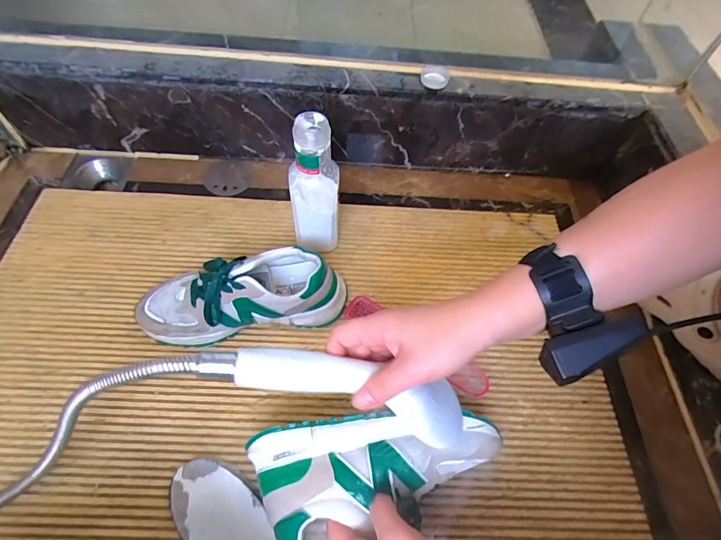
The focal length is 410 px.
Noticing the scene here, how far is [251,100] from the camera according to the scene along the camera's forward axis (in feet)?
1.92

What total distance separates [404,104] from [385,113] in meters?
0.03

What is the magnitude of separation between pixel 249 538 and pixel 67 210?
1.638 feet

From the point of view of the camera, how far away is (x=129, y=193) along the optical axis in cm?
60.1

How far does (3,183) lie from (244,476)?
567mm

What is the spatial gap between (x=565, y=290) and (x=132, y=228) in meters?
0.55

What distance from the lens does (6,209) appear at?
587 mm

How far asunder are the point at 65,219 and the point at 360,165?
44.4 centimetres

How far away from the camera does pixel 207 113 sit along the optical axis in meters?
0.60

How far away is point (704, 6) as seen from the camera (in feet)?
3.91

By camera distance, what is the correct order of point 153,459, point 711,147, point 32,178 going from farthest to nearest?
point 32,178 → point 153,459 → point 711,147

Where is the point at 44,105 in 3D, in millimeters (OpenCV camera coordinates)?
(-448, -234, 578)

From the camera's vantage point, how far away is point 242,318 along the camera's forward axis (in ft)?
1.52

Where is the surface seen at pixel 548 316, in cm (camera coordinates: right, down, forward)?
(14.3, 3.5, 31.0)

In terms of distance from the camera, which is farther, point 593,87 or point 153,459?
point 593,87

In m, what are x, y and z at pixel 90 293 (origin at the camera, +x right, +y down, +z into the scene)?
(-0.345, 0.030, 0.521)

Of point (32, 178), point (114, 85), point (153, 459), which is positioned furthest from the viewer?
point (32, 178)

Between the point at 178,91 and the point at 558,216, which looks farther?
the point at 558,216

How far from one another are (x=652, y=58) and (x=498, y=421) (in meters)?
0.64

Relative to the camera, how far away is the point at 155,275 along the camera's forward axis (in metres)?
0.55

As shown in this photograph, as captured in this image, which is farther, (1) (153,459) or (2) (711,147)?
(1) (153,459)

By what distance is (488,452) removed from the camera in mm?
389

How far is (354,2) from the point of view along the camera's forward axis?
1.00 metres
